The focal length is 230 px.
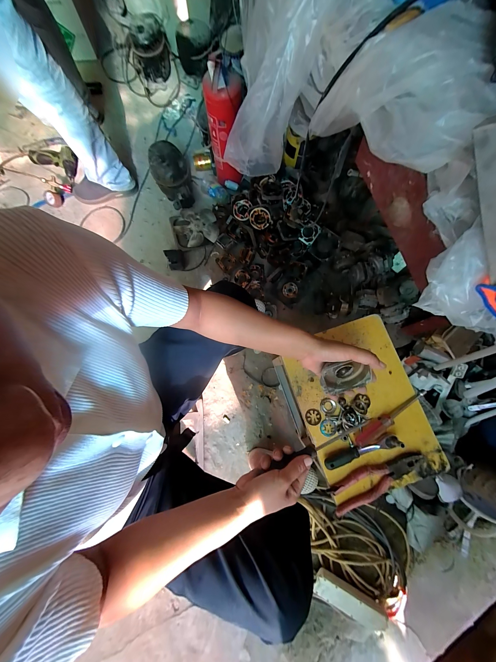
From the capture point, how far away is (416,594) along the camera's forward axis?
0.82 meters

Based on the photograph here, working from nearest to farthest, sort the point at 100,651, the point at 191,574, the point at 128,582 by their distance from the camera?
the point at 128,582 → the point at 191,574 → the point at 100,651

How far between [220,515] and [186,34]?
1677mm

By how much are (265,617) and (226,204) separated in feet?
3.98

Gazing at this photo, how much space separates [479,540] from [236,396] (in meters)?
1.04

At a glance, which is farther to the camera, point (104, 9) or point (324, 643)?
point (104, 9)

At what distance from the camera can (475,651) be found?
1.999 feet

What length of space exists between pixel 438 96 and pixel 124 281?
42.4cm

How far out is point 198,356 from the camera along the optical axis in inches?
18.65

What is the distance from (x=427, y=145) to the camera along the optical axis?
0.28m

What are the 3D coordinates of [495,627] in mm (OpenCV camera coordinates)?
(685, 818, 624)

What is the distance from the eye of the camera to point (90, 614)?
0.775 feet

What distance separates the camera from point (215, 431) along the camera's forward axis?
0.87 m

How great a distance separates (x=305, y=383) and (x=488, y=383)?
0.41 metres

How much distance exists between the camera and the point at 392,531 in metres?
0.81

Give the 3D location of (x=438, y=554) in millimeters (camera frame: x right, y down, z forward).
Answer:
(684, 803, 811)

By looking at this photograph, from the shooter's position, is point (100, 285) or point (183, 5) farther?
point (183, 5)

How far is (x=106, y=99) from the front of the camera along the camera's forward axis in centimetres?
108.4

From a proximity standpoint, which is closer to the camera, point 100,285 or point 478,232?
point 100,285

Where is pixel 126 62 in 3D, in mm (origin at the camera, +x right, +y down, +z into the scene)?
(-595, -1310, 1103)

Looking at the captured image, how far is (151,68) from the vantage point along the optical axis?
1.04 m

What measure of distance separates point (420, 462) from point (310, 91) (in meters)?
0.74

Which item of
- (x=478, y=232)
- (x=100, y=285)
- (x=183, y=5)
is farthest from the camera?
(x=183, y=5)
